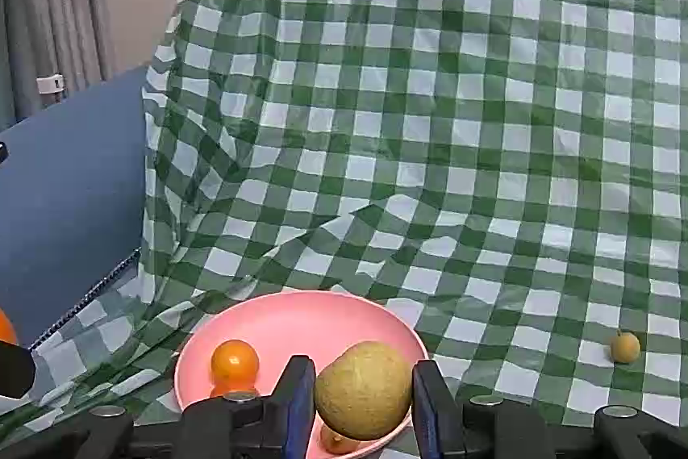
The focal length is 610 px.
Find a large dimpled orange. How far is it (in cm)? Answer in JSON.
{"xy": [234, 362], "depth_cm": 45.2}
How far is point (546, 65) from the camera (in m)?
0.69
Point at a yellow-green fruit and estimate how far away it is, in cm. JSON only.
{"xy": [364, 388], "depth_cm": 13.3}
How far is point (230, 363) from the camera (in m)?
0.45
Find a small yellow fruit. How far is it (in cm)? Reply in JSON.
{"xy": [623, 348], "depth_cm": 47.6}
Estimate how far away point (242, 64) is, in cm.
74.2
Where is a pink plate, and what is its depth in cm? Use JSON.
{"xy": [319, 326], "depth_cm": 52.5}
